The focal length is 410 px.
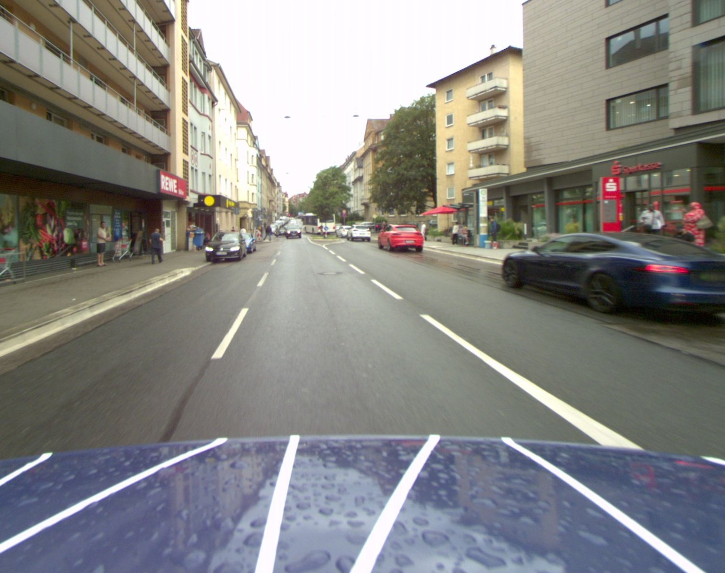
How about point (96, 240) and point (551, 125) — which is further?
point (551, 125)

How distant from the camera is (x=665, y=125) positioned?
23.0 m

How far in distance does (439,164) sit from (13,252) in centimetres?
4426

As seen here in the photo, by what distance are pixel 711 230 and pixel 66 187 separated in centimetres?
2196

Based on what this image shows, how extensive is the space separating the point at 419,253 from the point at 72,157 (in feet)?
59.0

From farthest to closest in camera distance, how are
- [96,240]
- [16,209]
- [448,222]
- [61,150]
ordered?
1. [448,222]
2. [96,240]
3. [16,209]
4. [61,150]

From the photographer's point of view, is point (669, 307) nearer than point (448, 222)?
Yes

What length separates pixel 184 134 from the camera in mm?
23723

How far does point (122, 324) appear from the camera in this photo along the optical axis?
721cm

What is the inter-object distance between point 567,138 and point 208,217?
27406mm

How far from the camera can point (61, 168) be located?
402 inches

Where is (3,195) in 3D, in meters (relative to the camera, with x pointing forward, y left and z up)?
(10.20, 10.42, 2.54)

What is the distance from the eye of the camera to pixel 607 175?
21117 millimetres

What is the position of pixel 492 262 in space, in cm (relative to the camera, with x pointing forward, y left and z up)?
(1909, -535, 116)

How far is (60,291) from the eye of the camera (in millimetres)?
9537

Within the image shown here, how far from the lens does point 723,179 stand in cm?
1718

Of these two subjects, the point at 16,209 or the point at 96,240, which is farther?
the point at 96,240

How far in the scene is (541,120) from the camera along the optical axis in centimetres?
2837

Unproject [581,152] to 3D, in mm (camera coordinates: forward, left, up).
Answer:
(26540, -12843, 8230)

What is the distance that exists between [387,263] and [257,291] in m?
8.65

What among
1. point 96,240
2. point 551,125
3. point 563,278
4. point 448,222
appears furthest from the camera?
point 448,222

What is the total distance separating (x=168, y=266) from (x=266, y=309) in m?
10.8

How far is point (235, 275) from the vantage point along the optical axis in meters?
14.3
